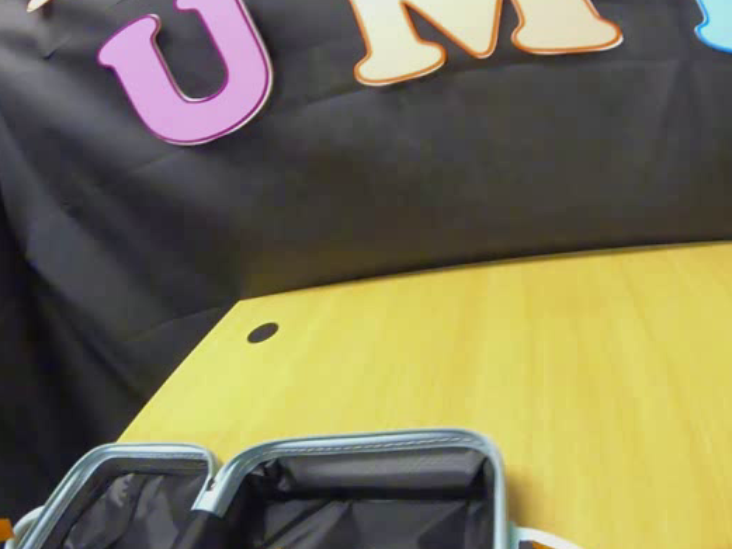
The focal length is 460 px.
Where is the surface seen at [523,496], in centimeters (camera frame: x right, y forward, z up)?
(12.2, 29.2, -19.0)

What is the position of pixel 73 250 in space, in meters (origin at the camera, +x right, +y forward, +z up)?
(-0.513, 0.679, 0.077)

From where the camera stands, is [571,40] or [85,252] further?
[85,252]

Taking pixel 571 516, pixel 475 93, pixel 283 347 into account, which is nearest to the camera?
pixel 571 516

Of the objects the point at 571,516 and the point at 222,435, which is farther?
the point at 222,435

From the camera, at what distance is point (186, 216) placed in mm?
666

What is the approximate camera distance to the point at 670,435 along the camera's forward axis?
0.967 feet

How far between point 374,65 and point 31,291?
0.76m

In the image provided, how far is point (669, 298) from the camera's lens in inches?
18.50

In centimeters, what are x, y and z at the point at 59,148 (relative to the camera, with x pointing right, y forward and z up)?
(-49.5, 58.7, 26.6)

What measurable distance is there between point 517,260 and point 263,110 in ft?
1.46

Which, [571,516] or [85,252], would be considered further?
[85,252]

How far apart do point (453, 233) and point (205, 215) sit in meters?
0.38

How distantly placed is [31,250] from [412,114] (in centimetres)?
70.1

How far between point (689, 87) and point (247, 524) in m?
0.79

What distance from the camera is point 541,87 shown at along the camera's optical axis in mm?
528

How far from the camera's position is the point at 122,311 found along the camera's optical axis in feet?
2.47

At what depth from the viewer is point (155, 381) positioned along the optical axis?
2.792 feet

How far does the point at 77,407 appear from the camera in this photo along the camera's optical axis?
0.85m

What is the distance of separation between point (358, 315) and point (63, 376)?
707 mm

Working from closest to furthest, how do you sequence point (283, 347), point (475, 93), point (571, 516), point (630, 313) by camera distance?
1. point (571, 516)
2. point (630, 313)
3. point (475, 93)
4. point (283, 347)

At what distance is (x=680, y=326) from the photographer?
0.42 meters

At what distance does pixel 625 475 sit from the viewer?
27.7 cm
